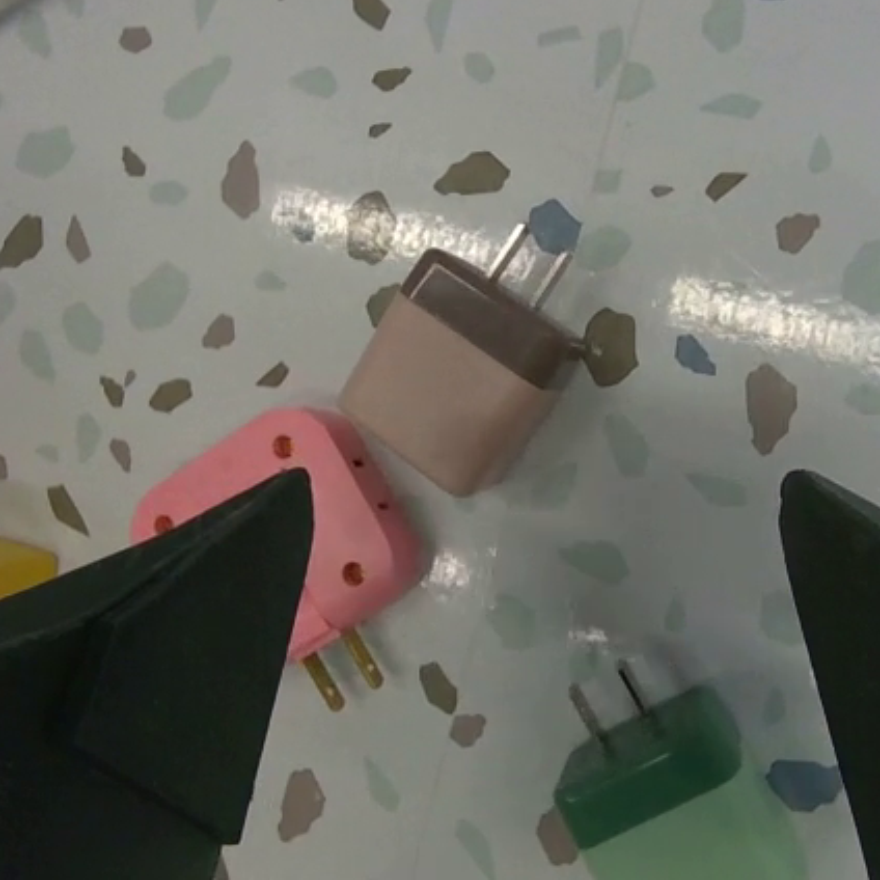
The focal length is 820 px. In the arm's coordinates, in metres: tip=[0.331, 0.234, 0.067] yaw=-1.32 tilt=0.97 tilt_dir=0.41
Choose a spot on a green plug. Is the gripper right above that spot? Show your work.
Green plug: at (671, 787)
Where the gripper would land: (595, 484)
Offset right in the picture ≈ 0.020 m
Offset up in the picture ≈ -0.062 m
Picture right, in the arm's axes = (cos(yaw), sin(yaw)) = (cos(-1.32), sin(-1.32)) = (0.248, -0.969)
Picture up, in the arm's axes = (-sin(yaw), cos(yaw)) = (0.969, 0.248)
Move = offset right × picture right + offset up × picture up = 0.020 × (0.248, -0.969) + (-0.062) × (0.969, 0.248) = (-0.055, -0.035) m
Target = tip + move = (0.331, 0.234) + (-0.055, -0.035) = (0.276, 0.199) m
Distance to move = √((-0.055)² + (-0.035)²) = 0.065 m
Lined up (within 0.02 m)? 0.065 ≥ 0.02, so no
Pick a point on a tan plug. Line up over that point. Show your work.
Tan plug: at (457, 376)
Where the gripper would land: (595, 484)
Offset right in the picture ≈ -0.026 m
Offset up in the picture ≈ 0.024 m
Picture right, in the arm's axes = (cos(yaw), sin(yaw)) = (cos(-1.32), sin(-1.32)) = (0.248, -0.969)
Picture up, in the arm's axes = (-sin(yaw), cos(yaw)) = (0.969, 0.248)
Move = offset right × picture right + offset up × picture up = -0.026 × (0.248, -0.969) + 0.024 × (0.969, 0.248) = (0.017, 0.031) m
Target = tip + move = (0.331, 0.234) + (0.017, 0.031) = (0.348, 0.265) m
Distance to move = √(0.017² + 0.031²) = 0.035 m
Lined up to begin with (within 0.02 m)? 0.035 ≥ 0.02, so no
